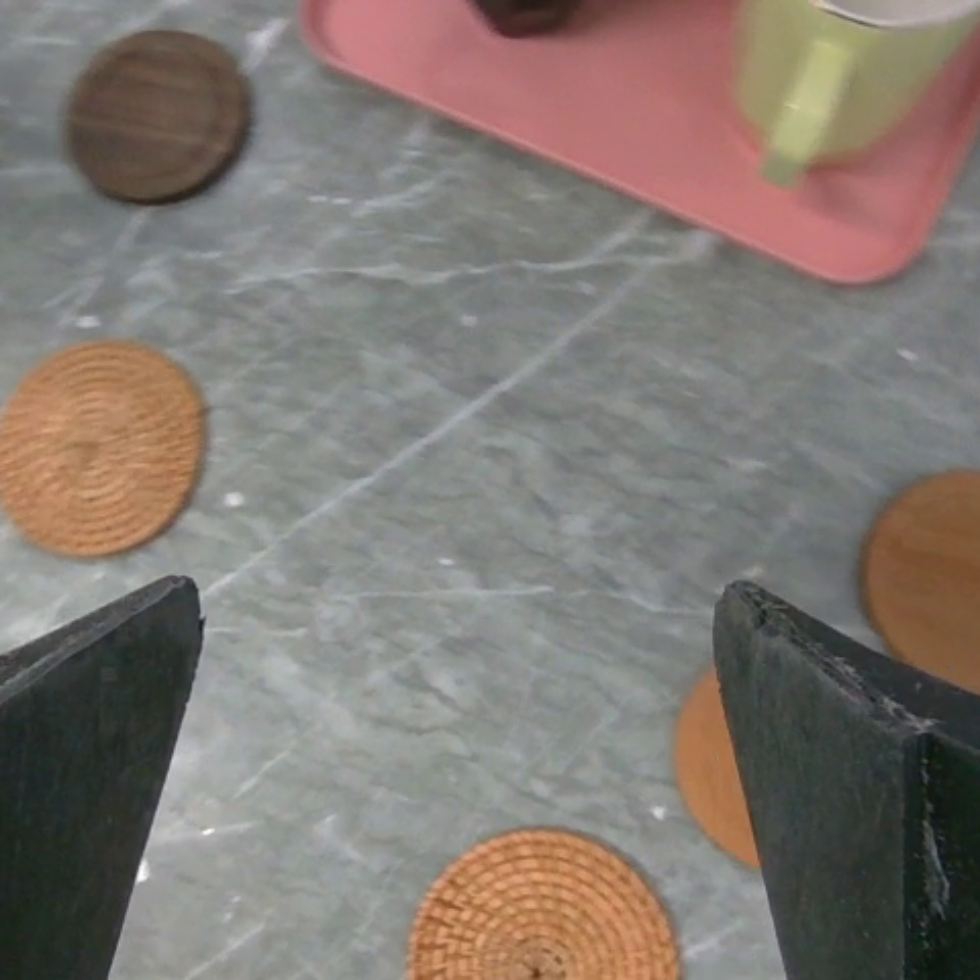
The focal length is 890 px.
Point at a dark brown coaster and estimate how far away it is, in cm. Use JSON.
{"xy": [158, 113], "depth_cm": 41.9}
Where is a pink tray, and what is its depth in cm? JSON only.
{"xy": [603, 96], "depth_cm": 40.8}
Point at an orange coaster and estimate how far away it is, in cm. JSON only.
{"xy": [974, 572], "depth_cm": 36.0}
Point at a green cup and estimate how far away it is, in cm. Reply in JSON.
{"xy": [844, 60], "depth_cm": 29.7}
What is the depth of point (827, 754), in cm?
9.8
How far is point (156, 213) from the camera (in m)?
0.417
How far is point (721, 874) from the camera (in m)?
0.352
